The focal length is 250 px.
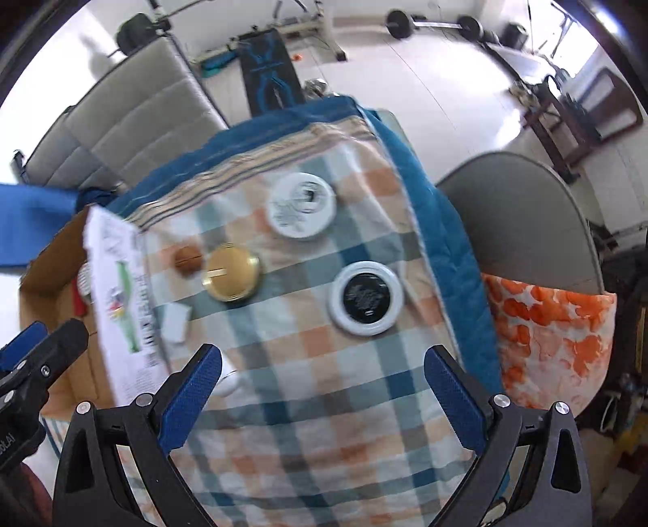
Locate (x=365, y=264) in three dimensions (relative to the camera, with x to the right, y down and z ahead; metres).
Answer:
(0.042, -0.011, 0.243)

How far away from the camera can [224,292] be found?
0.252 metres

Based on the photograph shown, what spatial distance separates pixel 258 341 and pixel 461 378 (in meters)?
0.227

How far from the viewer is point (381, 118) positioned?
0.920 feet

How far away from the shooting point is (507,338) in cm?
25.8

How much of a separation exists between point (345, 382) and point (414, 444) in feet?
0.392

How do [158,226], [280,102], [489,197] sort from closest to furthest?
[489,197], [158,226], [280,102]

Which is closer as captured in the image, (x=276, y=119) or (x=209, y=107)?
(x=276, y=119)

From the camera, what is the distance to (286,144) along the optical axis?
10.41 inches

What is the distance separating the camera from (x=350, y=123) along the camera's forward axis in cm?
25.3

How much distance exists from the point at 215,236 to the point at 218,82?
1.709 metres

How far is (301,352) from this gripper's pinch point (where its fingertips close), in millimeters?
140

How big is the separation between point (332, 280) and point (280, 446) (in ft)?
0.688

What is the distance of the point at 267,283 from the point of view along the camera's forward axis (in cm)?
27.1

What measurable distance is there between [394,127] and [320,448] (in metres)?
0.422

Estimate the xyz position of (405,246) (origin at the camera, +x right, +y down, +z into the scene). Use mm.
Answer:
(86, -31, 247)

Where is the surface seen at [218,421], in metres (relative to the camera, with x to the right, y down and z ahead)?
(-0.131, 0.184, 0.256)

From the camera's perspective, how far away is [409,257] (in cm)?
24.7

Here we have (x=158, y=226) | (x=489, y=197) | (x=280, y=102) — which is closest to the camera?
(x=489, y=197)

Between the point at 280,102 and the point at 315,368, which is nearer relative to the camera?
the point at 315,368

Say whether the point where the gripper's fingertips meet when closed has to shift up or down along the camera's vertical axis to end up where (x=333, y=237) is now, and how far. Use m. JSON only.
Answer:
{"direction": "up", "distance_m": 0.078}

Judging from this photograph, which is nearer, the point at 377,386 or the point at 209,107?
the point at 377,386

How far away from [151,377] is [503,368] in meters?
0.461

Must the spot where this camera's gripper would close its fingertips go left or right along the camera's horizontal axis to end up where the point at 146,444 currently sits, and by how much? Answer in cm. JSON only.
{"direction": "left", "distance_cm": 5.0}

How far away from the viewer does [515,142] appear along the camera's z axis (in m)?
1.027

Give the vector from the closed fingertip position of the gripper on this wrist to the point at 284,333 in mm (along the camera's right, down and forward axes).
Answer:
(-42, 26, 134)

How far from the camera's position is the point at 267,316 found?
0.876ft
